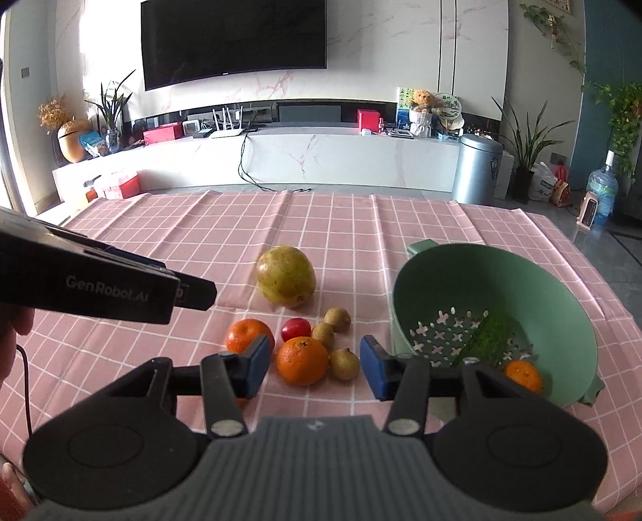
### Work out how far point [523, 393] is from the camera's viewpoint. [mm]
About 62 millimeters

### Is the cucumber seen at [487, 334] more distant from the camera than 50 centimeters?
No

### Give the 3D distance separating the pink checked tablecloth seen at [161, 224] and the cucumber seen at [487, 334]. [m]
About 0.533 meters

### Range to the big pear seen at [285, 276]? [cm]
About 29.1 centimeters

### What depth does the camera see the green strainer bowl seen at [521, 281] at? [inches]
About 10.4 inches

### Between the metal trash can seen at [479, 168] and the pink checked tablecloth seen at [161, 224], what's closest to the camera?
The pink checked tablecloth

